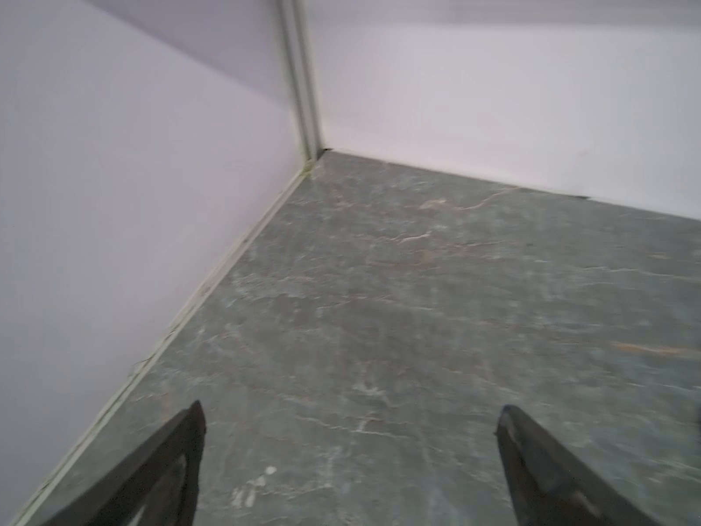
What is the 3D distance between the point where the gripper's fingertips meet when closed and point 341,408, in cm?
18.2

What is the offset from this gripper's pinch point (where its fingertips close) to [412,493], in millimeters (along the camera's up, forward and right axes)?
(-110, 129, 49)

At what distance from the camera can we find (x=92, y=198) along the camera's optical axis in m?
0.253

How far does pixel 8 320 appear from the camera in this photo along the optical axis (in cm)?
21.9

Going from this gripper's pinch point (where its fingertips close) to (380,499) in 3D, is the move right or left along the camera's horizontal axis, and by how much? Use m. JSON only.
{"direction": "right", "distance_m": 0.025}

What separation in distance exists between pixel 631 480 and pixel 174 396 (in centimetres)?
37.5

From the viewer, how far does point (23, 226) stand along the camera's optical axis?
21.7cm

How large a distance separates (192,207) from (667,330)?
493 millimetres

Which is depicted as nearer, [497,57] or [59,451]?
[59,451]

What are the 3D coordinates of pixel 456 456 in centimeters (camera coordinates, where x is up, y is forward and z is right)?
(-14.0, 23.5, 8.2)

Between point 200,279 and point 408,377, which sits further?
point 200,279

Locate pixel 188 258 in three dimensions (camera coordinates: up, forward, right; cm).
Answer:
(0.5, 34.5, -19.3)

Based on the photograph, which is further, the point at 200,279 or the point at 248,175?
the point at 248,175

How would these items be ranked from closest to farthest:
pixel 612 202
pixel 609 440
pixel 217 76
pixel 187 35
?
pixel 609 440 → pixel 187 35 → pixel 217 76 → pixel 612 202

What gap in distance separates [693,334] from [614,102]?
0.234 metres

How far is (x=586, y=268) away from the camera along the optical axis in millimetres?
325

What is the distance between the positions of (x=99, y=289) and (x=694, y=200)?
2.096 ft

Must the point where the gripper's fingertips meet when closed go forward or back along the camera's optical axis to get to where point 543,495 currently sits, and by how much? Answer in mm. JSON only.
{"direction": "back", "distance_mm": 17}

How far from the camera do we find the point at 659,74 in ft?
1.004

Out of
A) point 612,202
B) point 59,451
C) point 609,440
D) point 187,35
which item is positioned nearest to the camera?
point 609,440

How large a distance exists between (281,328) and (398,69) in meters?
0.350

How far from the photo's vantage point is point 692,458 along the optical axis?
22.3 cm

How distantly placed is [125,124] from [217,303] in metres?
0.188

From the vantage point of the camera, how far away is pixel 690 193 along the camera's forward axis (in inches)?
13.68

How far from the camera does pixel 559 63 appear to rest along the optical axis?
0.331m

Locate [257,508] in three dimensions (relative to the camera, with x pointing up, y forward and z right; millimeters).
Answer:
(-174, 225, -71)

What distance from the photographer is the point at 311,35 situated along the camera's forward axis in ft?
1.370
